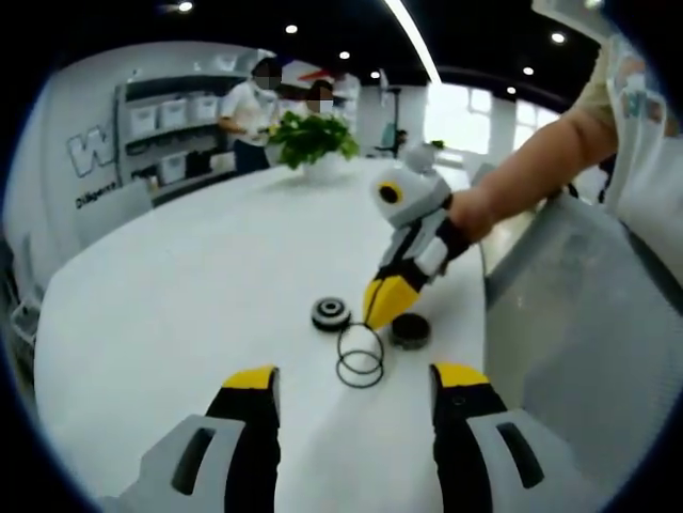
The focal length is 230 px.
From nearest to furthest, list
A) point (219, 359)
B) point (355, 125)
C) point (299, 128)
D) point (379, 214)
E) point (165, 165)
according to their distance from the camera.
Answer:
point (219, 359) < point (379, 214) < point (299, 128) < point (165, 165) < point (355, 125)

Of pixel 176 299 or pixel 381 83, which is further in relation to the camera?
pixel 381 83

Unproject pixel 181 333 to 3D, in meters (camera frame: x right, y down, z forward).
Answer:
(-0.206, 0.087, 0.213)

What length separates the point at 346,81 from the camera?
3.266m

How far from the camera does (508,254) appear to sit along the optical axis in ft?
0.951

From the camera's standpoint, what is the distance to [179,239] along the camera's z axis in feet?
1.433

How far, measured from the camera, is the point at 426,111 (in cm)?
394.5

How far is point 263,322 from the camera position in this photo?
24.4 cm

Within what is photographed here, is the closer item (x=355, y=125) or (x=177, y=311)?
(x=177, y=311)

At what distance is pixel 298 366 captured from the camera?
0.650 feet

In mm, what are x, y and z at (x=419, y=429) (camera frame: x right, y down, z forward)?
(57, 136, 143)

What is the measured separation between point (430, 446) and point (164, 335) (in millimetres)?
313

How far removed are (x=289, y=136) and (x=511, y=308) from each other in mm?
840

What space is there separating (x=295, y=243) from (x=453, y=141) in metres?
4.958

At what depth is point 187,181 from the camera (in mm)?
1584

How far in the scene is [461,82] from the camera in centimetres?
330.3

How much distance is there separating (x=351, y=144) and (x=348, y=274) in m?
0.656
